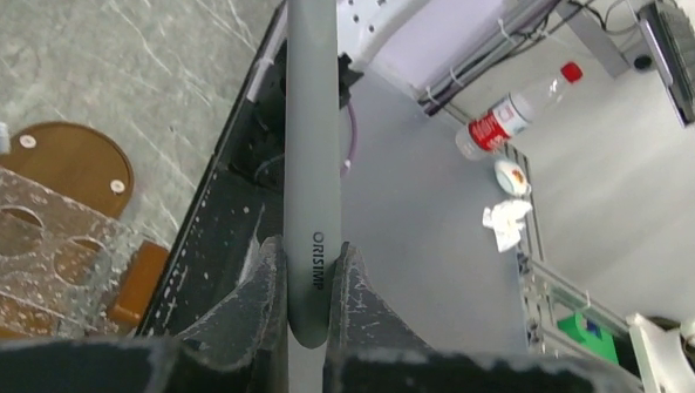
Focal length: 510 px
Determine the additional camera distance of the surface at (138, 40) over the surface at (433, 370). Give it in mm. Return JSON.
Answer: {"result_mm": 535}
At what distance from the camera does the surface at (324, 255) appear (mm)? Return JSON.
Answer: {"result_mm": 124}
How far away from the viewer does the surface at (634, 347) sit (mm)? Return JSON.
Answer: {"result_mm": 874}
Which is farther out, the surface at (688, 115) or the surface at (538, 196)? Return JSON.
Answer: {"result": "surface at (538, 196)"}
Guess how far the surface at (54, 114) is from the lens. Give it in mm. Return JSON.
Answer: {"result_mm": 459}
